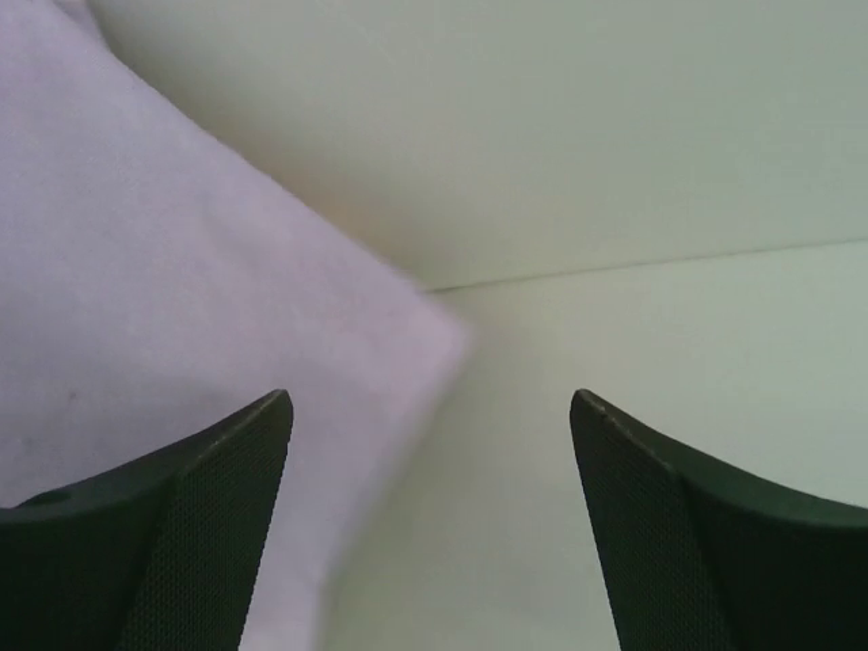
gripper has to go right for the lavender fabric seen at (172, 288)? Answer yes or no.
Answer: no
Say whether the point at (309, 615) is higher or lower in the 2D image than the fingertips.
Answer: lower
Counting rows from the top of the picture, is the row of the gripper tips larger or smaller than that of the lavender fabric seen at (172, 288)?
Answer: larger
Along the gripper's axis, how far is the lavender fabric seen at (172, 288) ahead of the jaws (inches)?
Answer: 2.0
